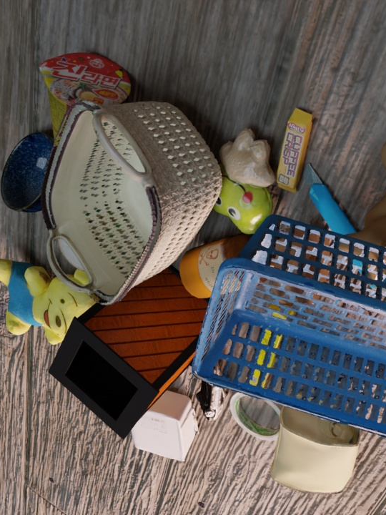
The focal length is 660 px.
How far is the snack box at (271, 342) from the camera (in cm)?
87.3
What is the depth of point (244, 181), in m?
0.737
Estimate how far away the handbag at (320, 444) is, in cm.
90.5
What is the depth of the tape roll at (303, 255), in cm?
74.7
